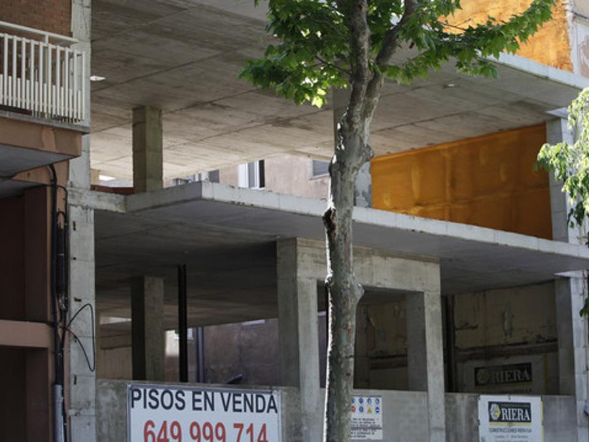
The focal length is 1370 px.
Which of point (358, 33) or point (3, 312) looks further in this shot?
point (3, 312)

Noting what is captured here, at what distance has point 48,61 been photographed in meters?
17.6

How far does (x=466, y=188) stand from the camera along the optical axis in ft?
99.0

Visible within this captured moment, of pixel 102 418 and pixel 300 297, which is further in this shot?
pixel 300 297

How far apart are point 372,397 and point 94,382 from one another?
681 centimetres

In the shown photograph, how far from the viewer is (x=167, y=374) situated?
4538 centimetres

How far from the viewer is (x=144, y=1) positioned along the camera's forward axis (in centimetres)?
2091

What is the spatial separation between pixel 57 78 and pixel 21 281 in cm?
312

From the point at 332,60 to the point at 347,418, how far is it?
15.3 ft

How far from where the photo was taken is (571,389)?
1127 inches

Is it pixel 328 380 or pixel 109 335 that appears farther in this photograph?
pixel 109 335

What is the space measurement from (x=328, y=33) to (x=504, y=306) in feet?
53.1

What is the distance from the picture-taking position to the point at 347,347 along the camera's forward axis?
14491 millimetres

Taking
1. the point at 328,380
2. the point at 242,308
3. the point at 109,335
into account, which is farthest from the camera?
the point at 109,335

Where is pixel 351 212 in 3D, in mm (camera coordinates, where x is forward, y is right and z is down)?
(14943, 618, -93)

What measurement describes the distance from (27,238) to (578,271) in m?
14.0

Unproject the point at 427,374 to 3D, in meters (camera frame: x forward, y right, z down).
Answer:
(26.30, 2.55, 2.96)

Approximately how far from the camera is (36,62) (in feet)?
62.3

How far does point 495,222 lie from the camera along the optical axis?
29.7 m

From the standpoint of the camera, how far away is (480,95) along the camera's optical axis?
26.8 meters

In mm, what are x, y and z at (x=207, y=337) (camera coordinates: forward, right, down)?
(45226, -2860, 3843)

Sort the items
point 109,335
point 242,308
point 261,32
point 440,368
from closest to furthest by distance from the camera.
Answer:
point 261,32
point 440,368
point 242,308
point 109,335

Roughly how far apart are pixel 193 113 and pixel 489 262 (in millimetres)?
6665
